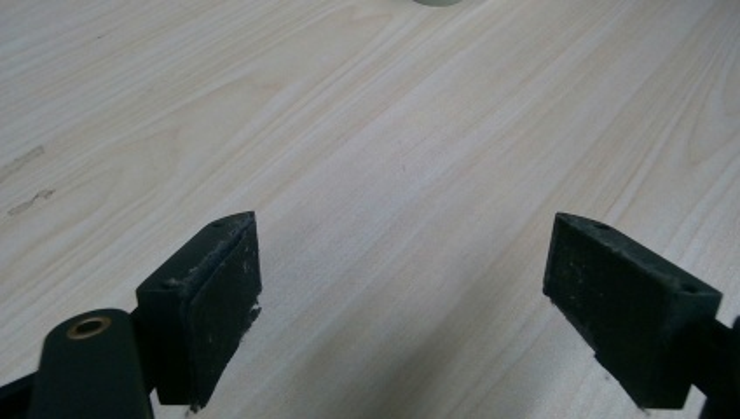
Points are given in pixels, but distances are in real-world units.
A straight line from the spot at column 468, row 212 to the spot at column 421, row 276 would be 35 mm long.
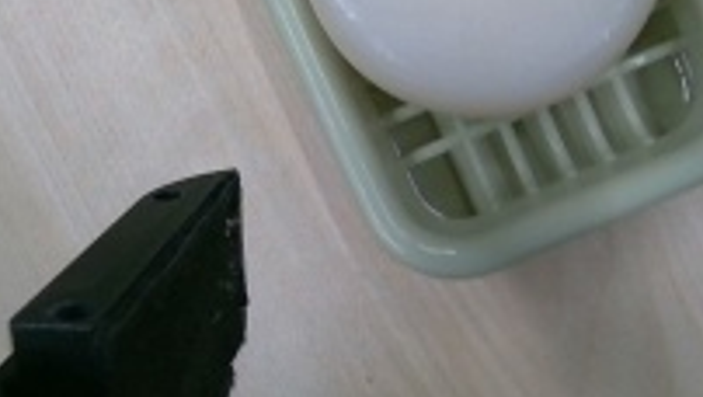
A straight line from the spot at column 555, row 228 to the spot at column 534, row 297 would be 38 mm long.
